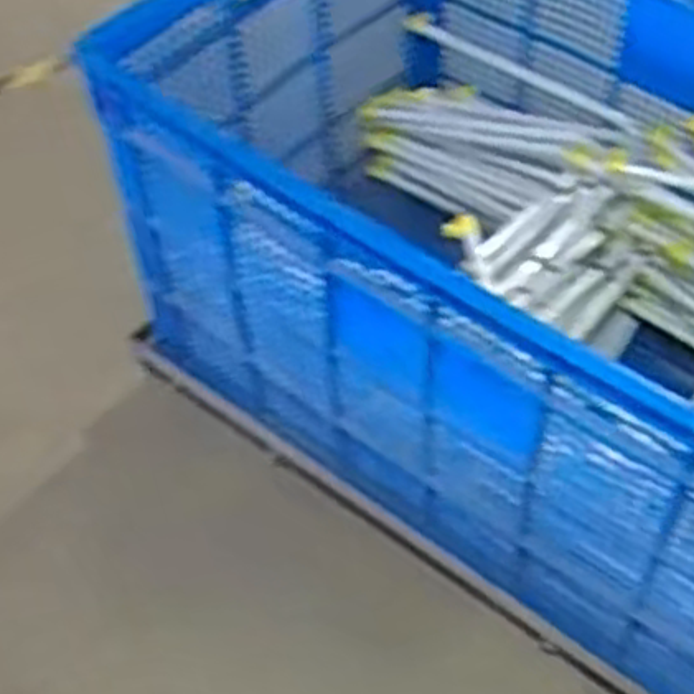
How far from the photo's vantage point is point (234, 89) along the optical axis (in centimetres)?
155.9

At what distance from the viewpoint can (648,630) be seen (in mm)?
1310

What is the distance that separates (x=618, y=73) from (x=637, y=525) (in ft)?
2.492

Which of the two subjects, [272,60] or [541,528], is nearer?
[541,528]

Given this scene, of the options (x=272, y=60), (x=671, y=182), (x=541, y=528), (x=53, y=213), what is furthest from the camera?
(x=53, y=213)

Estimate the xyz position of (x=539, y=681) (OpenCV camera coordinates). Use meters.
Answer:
(0.260, 0.451, 1.476)

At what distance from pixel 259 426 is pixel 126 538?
25.2 cm

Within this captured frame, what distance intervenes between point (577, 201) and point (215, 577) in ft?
2.455

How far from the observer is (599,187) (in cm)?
154.1

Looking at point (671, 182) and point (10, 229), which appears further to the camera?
point (10, 229)

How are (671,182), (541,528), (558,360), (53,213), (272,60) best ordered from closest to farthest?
1. (558,360)
2. (541,528)
3. (671,182)
4. (272,60)
5. (53,213)

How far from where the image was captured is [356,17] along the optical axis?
1.706m

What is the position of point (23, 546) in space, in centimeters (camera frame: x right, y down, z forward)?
(-46.5, 29.1, 166.5)

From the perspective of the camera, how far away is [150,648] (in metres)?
1.600

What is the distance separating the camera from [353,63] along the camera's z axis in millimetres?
1780

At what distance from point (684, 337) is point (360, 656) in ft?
2.228

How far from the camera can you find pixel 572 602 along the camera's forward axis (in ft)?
4.549

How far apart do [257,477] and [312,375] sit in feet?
0.941

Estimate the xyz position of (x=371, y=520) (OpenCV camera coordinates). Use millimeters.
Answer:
(37, 252, 1624)

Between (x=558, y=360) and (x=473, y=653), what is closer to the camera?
(x=558, y=360)

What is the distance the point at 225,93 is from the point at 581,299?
21.89 inches

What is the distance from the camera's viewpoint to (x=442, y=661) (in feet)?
4.992

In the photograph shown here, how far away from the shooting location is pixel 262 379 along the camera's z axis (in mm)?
1587
